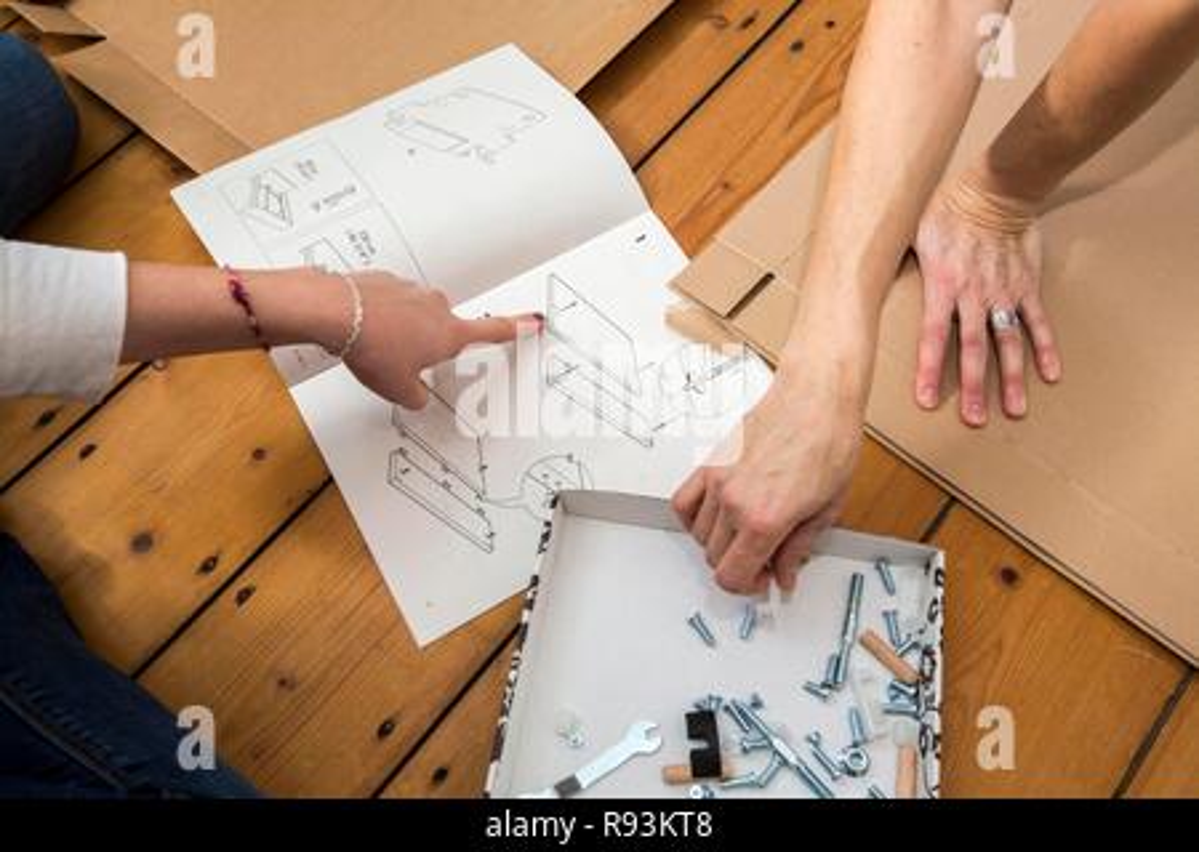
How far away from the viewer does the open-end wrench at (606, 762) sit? Depth: 89 centimetres.
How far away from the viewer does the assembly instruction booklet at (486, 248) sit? Depth: 105 centimetres.
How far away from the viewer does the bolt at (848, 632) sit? Depth: 92 centimetres.
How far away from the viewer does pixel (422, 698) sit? Depth: 93 centimetres.
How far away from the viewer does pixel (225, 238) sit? Depth: 105 centimetres.
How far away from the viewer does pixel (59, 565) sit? Depth: 97 centimetres.
